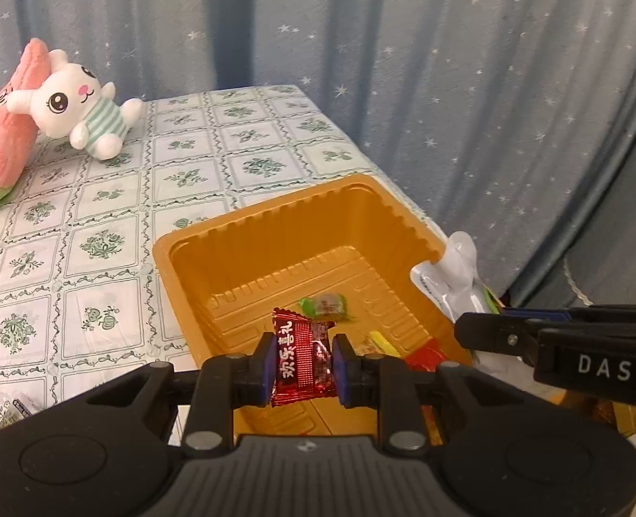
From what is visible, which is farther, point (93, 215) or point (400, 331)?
point (93, 215)

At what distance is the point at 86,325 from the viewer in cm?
25.7

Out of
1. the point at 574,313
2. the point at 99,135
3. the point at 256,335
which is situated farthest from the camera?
the point at 99,135

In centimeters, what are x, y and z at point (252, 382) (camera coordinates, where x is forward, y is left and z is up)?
(9.4, 1.8, -3.5)

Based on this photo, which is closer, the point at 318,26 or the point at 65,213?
the point at 65,213

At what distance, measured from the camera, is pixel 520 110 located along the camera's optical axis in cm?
80.8

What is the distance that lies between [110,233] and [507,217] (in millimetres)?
1152

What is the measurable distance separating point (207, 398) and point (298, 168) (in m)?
0.387

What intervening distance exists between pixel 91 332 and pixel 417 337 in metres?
0.289

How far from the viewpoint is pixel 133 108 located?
0.419 meters

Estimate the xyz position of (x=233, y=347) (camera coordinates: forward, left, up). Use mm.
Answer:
(268, 68, -72)

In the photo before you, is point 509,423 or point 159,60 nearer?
point 509,423

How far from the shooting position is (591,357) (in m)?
0.081

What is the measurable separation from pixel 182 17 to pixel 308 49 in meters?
0.263

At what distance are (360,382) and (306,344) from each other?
54 millimetres

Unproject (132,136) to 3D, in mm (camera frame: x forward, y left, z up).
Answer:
(459, 286, 189)

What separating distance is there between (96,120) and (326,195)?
0.335 m

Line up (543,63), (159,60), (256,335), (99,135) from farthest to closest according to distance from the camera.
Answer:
1. (543,63)
2. (159,60)
3. (99,135)
4. (256,335)

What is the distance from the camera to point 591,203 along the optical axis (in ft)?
2.762

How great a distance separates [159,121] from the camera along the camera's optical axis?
495 mm

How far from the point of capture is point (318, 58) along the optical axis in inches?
25.06

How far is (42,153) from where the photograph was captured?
0.422 m

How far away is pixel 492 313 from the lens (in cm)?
15.5
